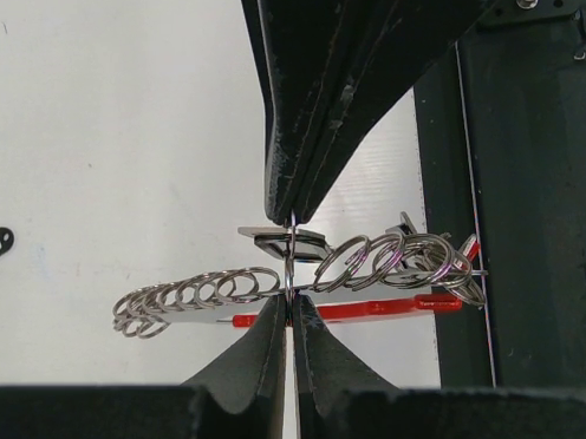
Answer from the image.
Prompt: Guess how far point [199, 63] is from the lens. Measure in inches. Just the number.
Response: 15.0

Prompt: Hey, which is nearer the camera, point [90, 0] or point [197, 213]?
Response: point [197, 213]

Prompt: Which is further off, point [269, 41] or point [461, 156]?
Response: point [461, 156]

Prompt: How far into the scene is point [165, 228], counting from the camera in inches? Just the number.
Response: 14.0

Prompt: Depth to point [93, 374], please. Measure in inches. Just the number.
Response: 13.4

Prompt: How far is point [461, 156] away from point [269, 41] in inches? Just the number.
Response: 11.3

